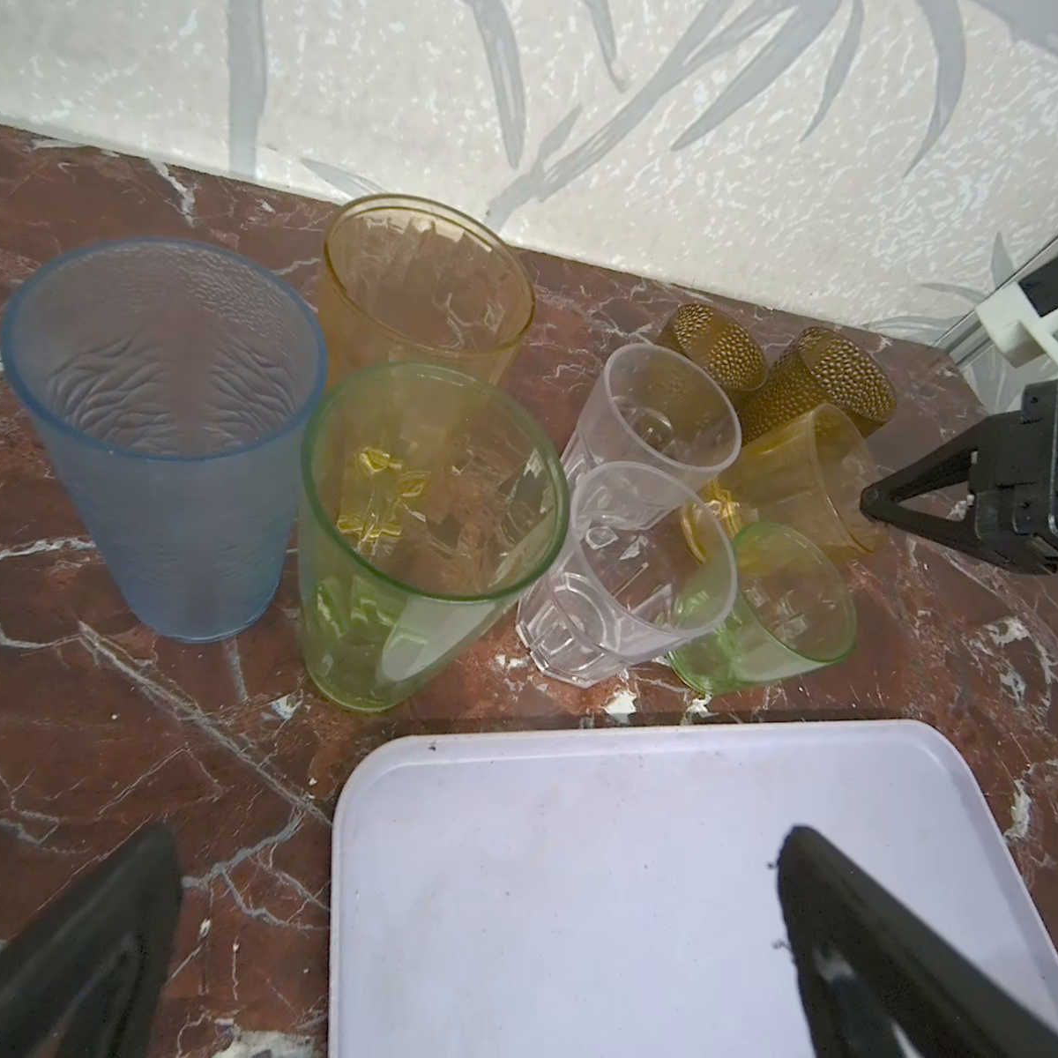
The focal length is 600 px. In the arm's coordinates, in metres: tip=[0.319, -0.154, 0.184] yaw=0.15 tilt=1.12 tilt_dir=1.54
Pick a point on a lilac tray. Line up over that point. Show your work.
Lilac tray: at (650, 872)
Going straight down, the gripper lands at: (332, 925)
Offset right in the image ≈ 0.146 m
Offset up in the image ≈ 0.022 m
Image right, in the arm's axes = (cos(yaw), sin(yaw)) = (cos(0.15), sin(0.15)) = (0.989, 0.149)
Image up, in the arm's axes = (-sin(yaw), cos(yaw)) = (-0.149, 0.989)
Move = offset right × image right + offset up × image up = 0.146 × (0.989, 0.149) + 0.022 × (-0.149, 0.989) = (0.141, 0.044) m
New position = tip + move = (0.319, -0.154) + (0.141, 0.044) = (0.460, -0.110) m
Length of the move = √(0.141² + 0.044²) = 0.148 m
Lined up to begin with (within 0.02 m)? 0.148 ≥ 0.02, so no
